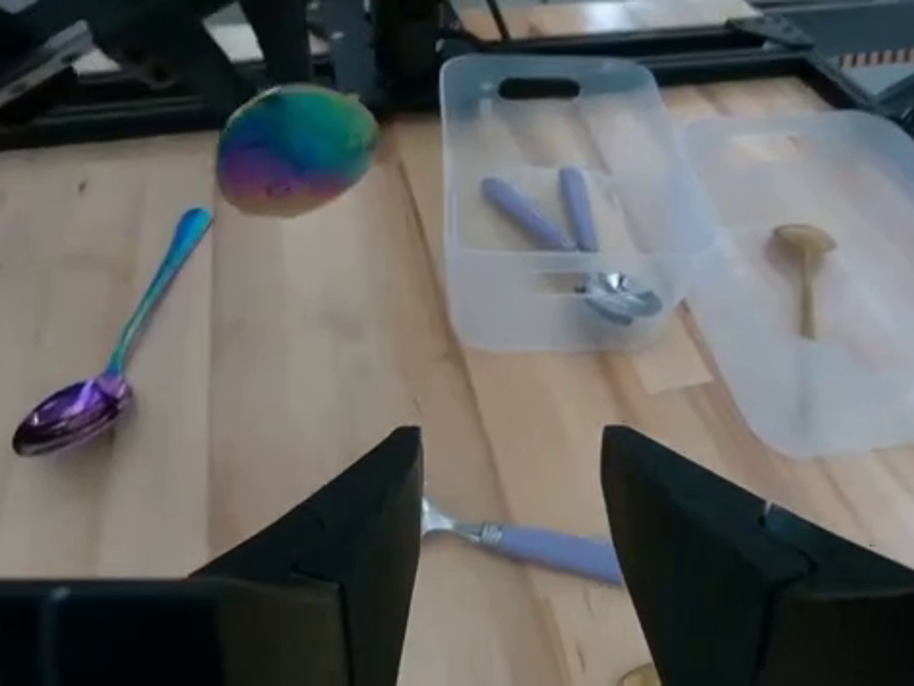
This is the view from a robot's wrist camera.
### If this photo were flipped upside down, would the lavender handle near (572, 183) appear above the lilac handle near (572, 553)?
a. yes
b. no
b

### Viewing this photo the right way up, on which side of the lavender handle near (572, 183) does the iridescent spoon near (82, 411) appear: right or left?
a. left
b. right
a

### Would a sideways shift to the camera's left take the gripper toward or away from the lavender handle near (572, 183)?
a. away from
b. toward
a

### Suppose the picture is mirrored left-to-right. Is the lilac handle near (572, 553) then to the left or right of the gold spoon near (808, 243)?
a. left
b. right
b

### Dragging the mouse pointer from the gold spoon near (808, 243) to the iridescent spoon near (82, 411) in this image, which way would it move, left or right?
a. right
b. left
b

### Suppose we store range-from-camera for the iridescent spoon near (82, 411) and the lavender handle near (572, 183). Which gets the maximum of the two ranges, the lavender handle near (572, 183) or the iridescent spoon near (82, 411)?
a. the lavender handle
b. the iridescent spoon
a

